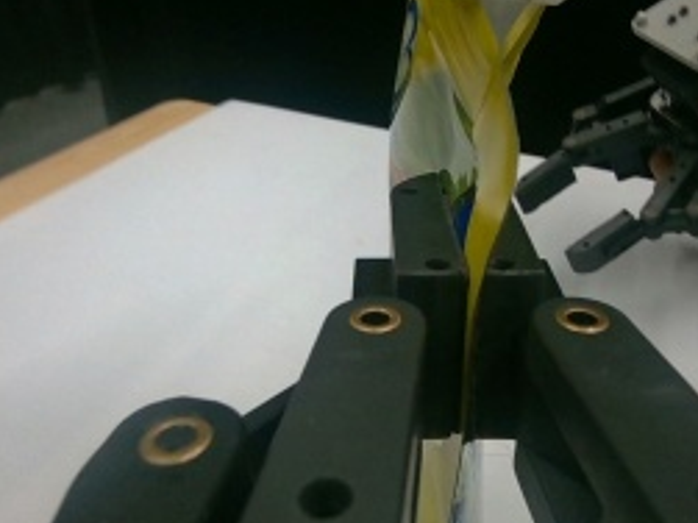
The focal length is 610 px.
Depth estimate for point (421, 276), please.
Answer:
around 8.5 cm
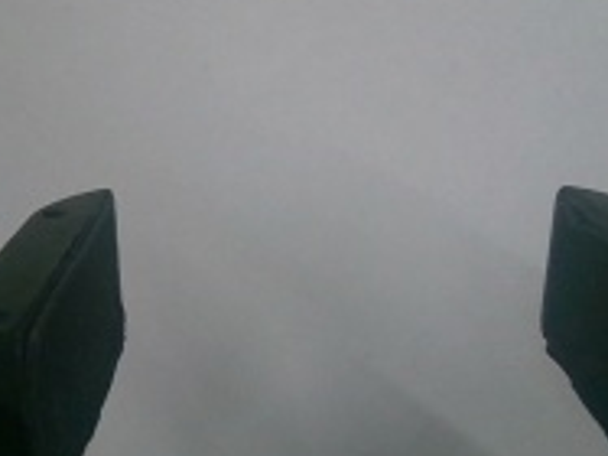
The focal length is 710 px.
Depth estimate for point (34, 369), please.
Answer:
around 6.6 cm
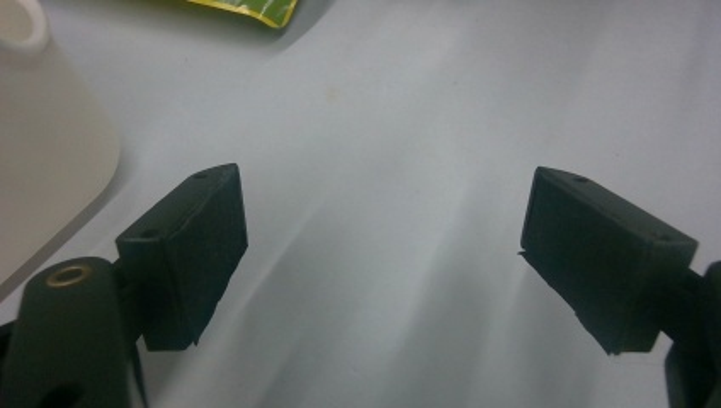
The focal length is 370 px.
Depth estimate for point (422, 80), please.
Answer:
around 15.8 cm
